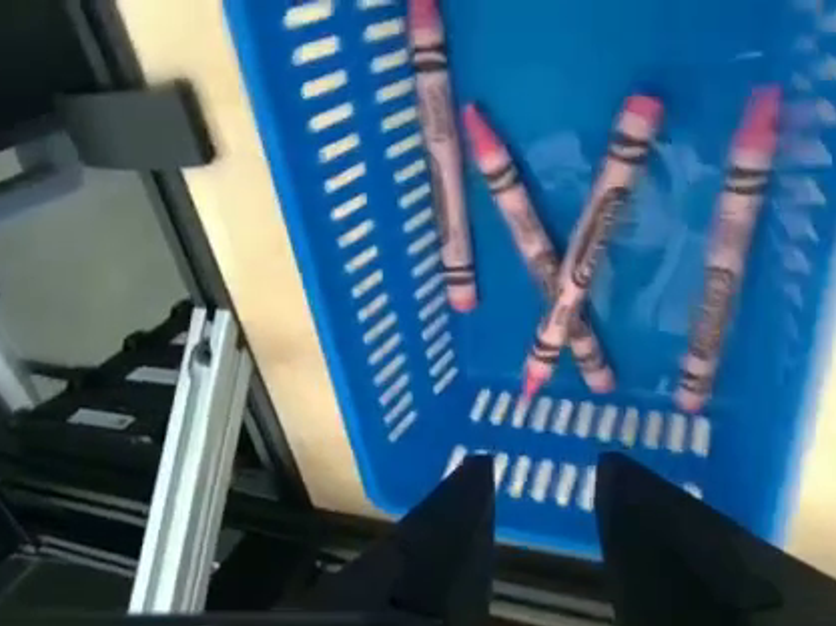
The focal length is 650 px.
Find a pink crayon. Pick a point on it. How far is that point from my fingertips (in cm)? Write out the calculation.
Where the fingertips would meet: at (555, 476), depth ≈ 10.9 cm
Pink crayon: at (756, 137), depth ≈ 14.9 cm
Ahead = object depth - fingertip depth = 14.9 - 10.9 = 4.0 cm
Right of the fingertips ≈ 5.0 cm
Down from the fingertips ≈ -7.1 cm
Straight-line distance = √(ahead² + right² + down²) = √(4.0² + 5.0² + (-7.1)²) = 9.6 cm
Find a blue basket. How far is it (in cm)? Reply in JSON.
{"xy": [550, 57], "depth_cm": 16.0}
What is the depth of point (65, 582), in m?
0.398
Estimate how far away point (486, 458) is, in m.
0.104
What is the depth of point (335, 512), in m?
0.312
